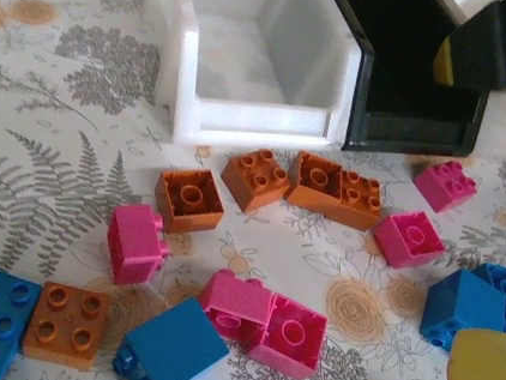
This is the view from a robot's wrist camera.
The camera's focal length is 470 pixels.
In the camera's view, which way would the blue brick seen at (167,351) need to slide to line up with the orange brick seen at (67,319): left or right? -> left
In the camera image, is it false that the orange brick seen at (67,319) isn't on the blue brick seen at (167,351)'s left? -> yes
